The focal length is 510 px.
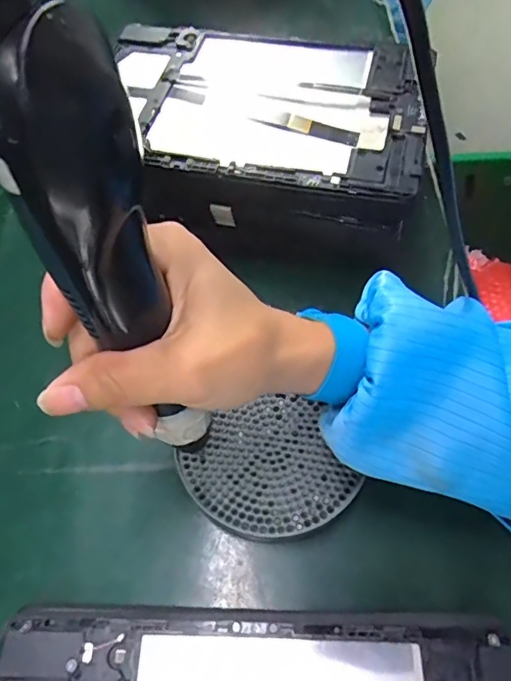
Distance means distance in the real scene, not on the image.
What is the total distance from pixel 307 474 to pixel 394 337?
0.378 feet

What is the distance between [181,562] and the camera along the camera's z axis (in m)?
0.284

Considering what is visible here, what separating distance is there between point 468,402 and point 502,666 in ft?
0.395

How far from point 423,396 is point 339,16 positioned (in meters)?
0.464

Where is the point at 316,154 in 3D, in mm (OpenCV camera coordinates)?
(42, -128, 349)

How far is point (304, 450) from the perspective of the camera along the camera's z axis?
0.305m

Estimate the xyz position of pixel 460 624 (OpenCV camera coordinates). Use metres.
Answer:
(0.098, 0.136, 0.243)

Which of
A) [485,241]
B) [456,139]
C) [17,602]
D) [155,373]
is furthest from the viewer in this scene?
[456,139]

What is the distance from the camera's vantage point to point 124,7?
60.1 centimetres

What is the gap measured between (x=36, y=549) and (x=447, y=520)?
234mm

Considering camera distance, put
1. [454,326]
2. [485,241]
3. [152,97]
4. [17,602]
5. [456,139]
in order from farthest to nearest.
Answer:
[456,139], [485,241], [152,97], [17,602], [454,326]

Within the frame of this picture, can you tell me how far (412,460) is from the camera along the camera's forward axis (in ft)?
0.797

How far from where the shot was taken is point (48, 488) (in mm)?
307

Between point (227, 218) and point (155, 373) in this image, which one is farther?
point (227, 218)

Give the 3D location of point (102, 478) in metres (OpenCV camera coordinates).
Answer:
(-0.092, 0.084, 0.307)

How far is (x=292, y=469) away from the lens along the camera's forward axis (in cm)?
30.0

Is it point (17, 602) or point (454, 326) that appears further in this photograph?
point (17, 602)

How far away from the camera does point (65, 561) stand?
282 millimetres

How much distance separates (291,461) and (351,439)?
0.070 m

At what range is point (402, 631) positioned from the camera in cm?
24.1

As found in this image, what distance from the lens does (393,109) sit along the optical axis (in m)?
0.336

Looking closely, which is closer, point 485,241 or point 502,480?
point 502,480

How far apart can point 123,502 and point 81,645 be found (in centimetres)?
7.7
